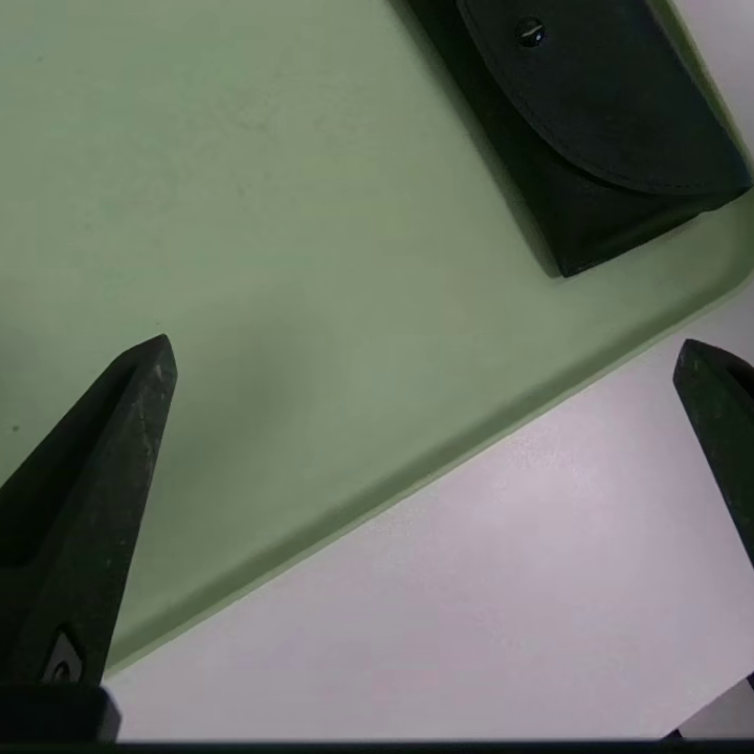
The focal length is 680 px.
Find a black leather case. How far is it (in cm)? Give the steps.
Pixel: (620, 155)
Opposite edges: (492, 144), (670, 42)
Size in pixels = √((670 − 492)² + (144 − 42)²) = 205 px
Real size ≈ 6.9 cm
Distance from the camera = focal length × real size ÷ size in pixels = 680 × 6.9 ÷ 205 = 22.9 cm
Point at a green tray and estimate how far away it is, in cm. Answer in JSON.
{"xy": [24, 184], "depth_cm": 23.0}
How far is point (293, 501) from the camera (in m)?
0.243
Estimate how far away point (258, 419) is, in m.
0.242
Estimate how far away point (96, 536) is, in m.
0.087
